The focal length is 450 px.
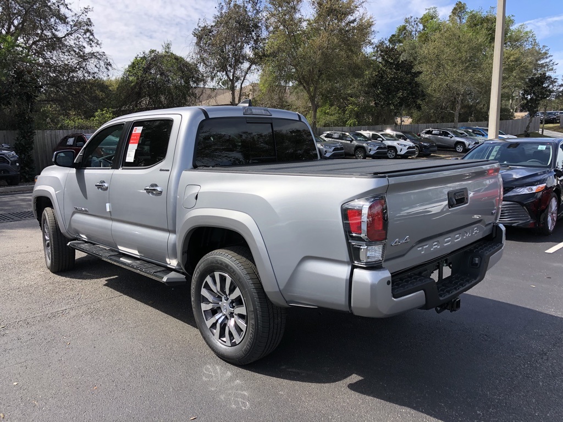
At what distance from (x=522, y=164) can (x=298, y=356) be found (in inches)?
266

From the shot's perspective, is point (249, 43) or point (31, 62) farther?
point (249, 43)

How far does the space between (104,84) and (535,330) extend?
27359 millimetres

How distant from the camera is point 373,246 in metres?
2.65

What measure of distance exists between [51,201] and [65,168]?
0.60 m

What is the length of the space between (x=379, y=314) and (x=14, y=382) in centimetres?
265

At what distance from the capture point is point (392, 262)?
2.81 metres

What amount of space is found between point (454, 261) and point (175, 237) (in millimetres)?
2305

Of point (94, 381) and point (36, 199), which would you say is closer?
point (94, 381)

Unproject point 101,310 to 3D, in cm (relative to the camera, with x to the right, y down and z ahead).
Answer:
(-183, 102, 458)

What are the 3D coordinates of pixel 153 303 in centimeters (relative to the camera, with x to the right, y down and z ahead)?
(-136, 99, 479)

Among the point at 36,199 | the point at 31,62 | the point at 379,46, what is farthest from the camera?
the point at 379,46

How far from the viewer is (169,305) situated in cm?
473

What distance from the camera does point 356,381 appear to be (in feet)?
10.6

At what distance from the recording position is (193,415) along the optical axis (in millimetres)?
2854

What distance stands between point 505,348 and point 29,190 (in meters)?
15.7

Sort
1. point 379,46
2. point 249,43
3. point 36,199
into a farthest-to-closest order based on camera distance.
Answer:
1. point 379,46
2. point 249,43
3. point 36,199

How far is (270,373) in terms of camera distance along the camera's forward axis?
3359 millimetres

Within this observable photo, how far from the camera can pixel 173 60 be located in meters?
27.7

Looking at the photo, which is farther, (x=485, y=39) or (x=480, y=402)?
(x=485, y=39)

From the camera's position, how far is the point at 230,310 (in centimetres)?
344

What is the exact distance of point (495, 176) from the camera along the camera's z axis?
3.82m

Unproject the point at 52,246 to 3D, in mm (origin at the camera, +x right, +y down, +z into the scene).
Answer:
(-2872, 452, 5633)
